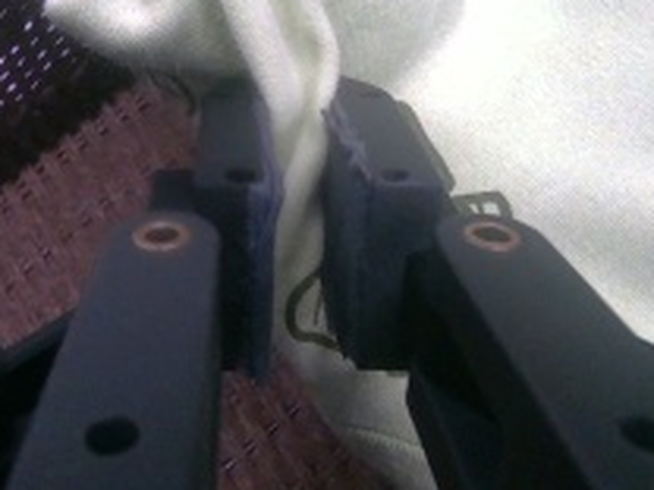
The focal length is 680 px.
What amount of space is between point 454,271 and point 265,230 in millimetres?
23

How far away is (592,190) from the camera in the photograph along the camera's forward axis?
0.165 meters

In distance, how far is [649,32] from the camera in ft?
0.547

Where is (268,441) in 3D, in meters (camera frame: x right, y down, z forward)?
(-0.026, 0.084, 0.297)

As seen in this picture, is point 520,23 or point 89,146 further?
point 89,146

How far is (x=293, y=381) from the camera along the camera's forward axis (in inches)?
11.87

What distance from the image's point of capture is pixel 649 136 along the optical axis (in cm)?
16.7

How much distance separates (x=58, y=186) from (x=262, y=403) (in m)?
0.136

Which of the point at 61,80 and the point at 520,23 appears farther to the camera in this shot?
the point at 61,80

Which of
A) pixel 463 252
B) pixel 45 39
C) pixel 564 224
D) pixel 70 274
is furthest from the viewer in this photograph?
pixel 70 274

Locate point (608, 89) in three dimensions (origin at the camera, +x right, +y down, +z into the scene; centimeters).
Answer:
(6.6, -3.7, 16.8)

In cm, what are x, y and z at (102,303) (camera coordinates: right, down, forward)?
(-2.3, 0.6, 6.7)

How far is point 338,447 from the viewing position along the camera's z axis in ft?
0.971

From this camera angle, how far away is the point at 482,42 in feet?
0.543

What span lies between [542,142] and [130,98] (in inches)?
8.19

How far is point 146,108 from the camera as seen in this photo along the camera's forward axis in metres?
0.311

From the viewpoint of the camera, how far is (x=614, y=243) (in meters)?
0.164

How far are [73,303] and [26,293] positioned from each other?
0.023 metres

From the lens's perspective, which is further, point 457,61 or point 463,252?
point 457,61

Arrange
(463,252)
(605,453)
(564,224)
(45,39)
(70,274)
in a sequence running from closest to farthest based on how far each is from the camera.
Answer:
(605,453)
(463,252)
(564,224)
(45,39)
(70,274)

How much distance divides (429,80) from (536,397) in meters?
0.113

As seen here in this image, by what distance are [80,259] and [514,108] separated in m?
0.211

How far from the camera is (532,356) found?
65mm
